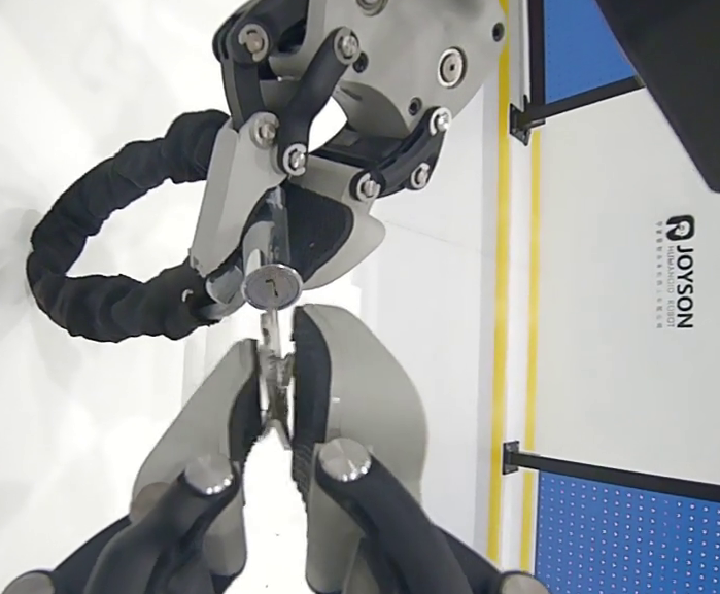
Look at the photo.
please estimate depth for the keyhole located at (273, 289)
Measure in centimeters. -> 13.6 cm
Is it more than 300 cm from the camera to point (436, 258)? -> No
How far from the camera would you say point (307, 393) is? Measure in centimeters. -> 10.8 cm
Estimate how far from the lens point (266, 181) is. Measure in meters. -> 0.157 m
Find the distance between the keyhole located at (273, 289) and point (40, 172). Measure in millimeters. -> 336 mm
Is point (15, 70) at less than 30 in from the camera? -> Yes
